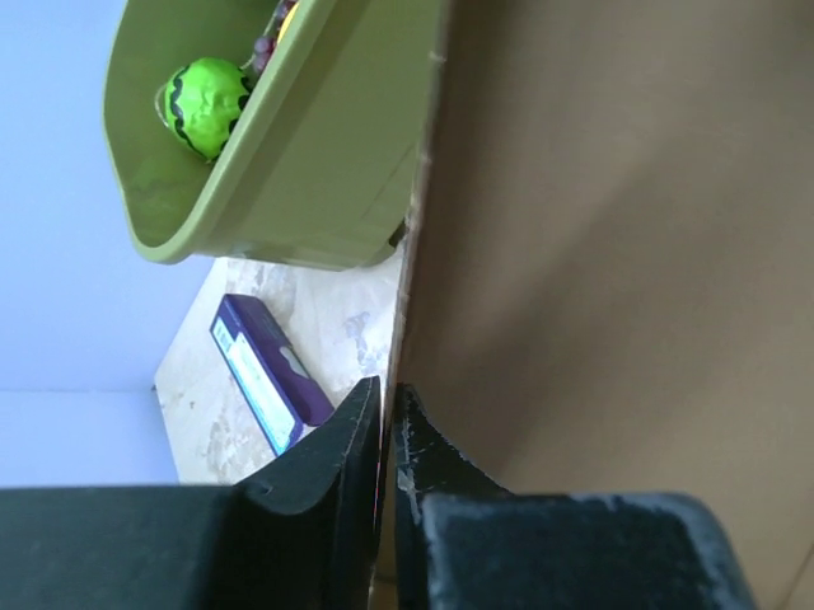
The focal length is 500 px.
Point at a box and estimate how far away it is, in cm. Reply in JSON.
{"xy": [286, 400], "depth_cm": 40.2}
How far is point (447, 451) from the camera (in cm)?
9.0
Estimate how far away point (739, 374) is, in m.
0.18
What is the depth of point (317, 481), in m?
0.08
